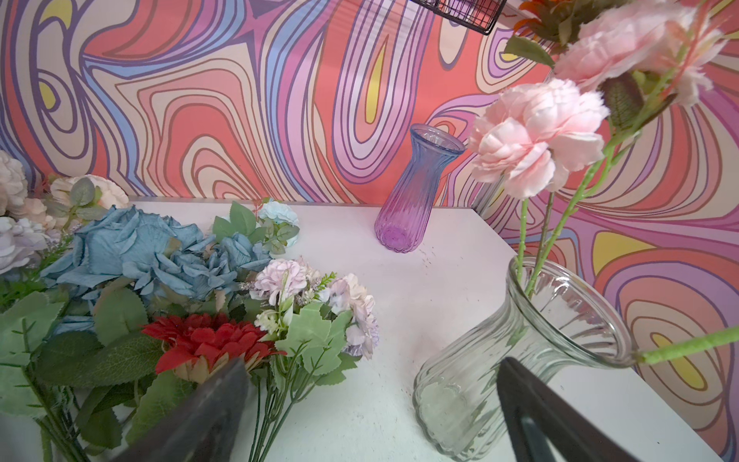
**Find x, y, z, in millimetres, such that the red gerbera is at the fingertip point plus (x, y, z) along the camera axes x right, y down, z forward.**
(-117, 23, 86)

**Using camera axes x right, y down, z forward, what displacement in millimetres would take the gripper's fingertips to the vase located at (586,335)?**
(177, 33, 118)

